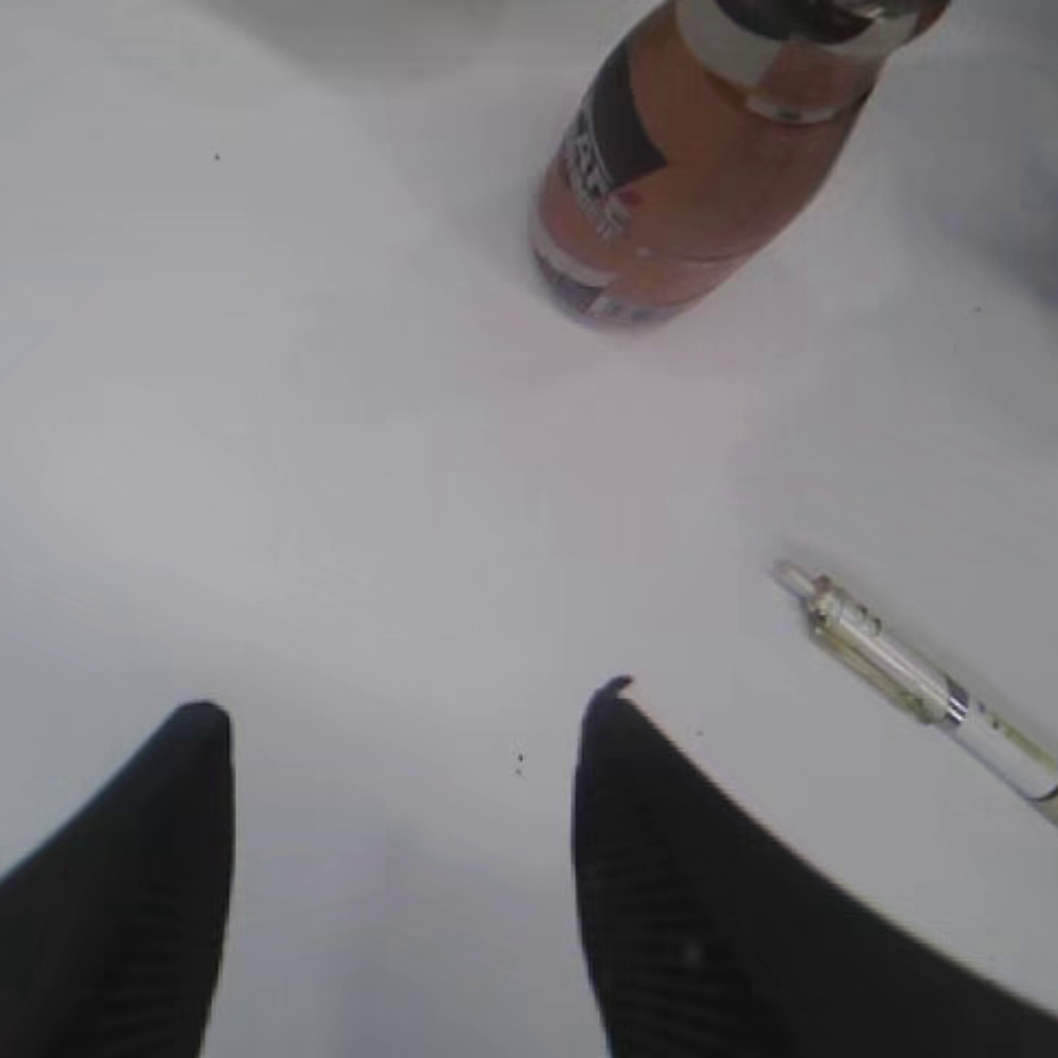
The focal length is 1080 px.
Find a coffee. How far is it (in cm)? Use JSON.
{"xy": [693, 155], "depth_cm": 22.7}
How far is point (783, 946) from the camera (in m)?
0.073
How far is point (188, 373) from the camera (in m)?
0.300
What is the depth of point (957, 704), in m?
0.299
